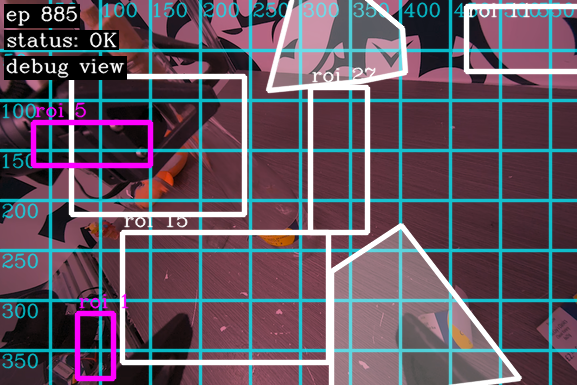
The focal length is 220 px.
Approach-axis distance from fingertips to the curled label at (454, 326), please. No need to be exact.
4 inches
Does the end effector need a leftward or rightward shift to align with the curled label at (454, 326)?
right
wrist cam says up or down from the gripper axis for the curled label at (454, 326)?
down
